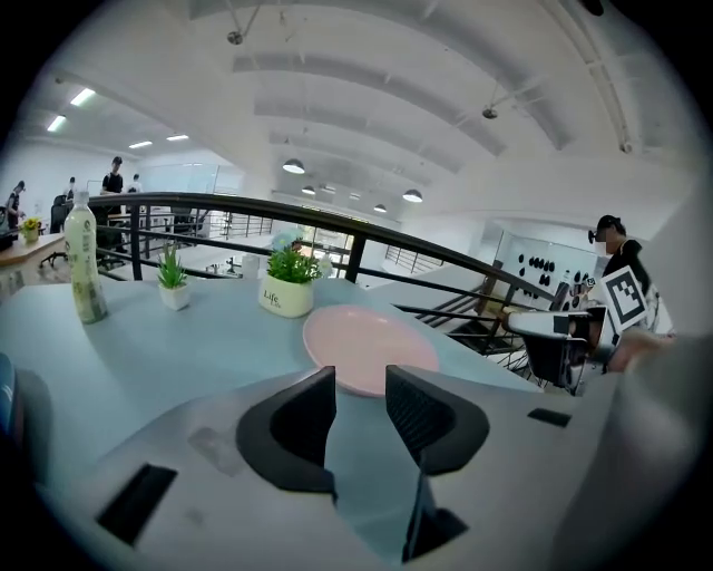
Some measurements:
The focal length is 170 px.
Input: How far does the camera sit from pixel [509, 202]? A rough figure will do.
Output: It's roughly 8 ft from the lens.
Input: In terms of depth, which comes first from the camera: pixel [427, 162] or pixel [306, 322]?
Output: pixel [306, 322]
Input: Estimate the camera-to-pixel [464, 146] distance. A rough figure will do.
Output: 9 ft from the camera.
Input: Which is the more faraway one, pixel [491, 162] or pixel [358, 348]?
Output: Farther: pixel [491, 162]
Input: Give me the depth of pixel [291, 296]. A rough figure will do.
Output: Close to 1 ft.
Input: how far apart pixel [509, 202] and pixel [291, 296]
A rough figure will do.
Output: About 13 ft apart.
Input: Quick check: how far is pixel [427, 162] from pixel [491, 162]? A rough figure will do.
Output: Around 6 ft, point to point.
